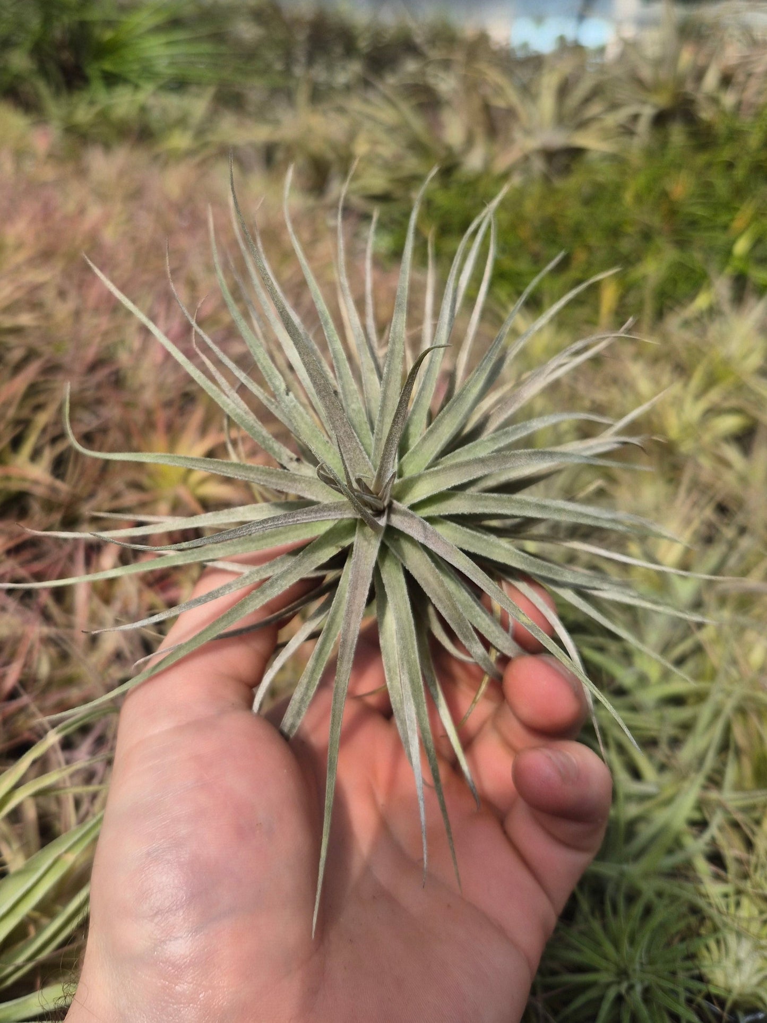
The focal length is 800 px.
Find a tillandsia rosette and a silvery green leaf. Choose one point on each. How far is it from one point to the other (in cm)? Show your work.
Tillandsia rosette: pixel (390, 489), depth ~ 15.0 cm
Silvery green leaf: pixel (343, 672), depth ~ 14.1 cm
Offset in the image plane ~ 3.4 cm
Depth offset = 15.0 - 14.1 = 0.9 cm
Distance = sqrt(offset in the image plane**2 + depth offset**2) = sqrt(3.4**2 + 0.9**2) = 3.5 cm
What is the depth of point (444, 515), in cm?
16.1
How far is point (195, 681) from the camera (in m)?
0.16
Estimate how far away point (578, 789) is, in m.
0.16
